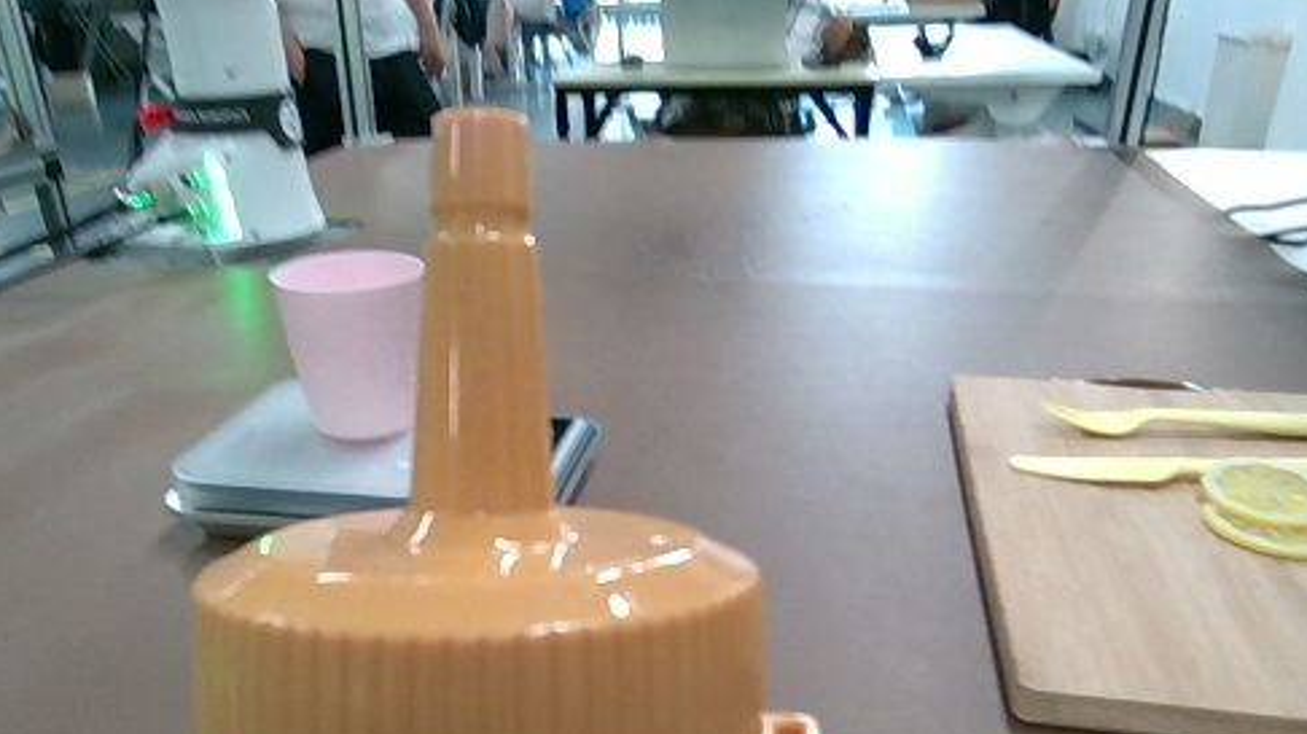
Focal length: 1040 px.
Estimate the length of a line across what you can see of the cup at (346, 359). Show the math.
Real size ≈ 10.2 cm
Edges: (346, 251), (346, 439)
Size in pixels = 439 - 251 = 188 px
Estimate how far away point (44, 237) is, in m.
1.029
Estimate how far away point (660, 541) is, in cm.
9.3
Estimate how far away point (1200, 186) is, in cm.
124.0
